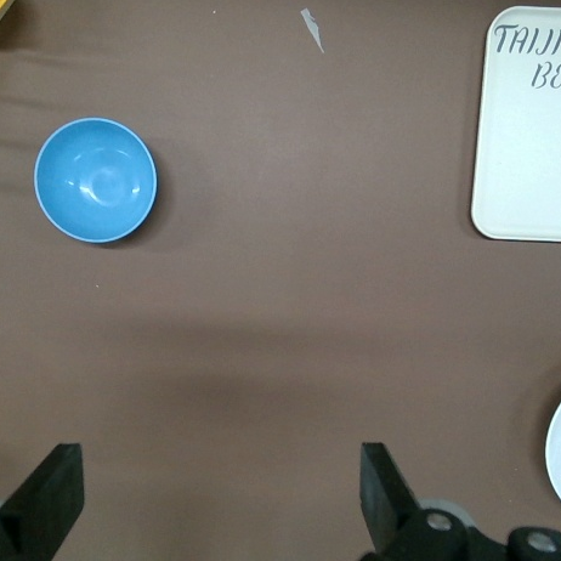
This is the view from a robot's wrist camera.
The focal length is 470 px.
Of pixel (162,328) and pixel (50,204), pixel (50,204) is higher.
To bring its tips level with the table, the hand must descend 413 mm.
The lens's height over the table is 570 mm.
